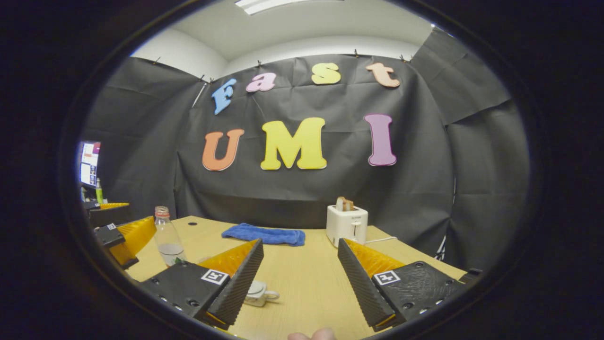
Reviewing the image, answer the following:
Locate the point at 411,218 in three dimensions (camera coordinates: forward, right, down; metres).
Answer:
(0.592, 0.573, 0.279)

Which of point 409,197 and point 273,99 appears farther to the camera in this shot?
point 273,99

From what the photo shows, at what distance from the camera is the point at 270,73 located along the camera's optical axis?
3.083 feet

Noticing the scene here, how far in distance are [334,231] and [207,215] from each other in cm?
79.1

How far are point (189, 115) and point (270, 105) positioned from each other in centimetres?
82.0

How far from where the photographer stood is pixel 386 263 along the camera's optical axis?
0.253 feet

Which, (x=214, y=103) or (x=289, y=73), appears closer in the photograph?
(x=289, y=73)

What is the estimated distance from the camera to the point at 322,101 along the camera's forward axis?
2.635 feet

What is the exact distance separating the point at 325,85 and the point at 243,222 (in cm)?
107.6

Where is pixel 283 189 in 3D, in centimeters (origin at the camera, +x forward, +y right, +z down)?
(75.5, -9.6, 11.0)

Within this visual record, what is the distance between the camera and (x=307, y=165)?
75.2 cm

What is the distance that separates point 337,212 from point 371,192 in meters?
0.267

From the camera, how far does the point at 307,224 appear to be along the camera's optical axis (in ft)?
2.367

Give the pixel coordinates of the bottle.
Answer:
(167, 238)

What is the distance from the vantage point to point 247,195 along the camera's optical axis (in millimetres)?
769

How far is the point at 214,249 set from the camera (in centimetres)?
40.8

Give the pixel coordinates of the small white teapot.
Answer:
(259, 293)

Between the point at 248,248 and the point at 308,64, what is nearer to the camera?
the point at 248,248

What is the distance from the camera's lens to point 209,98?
3.336 ft
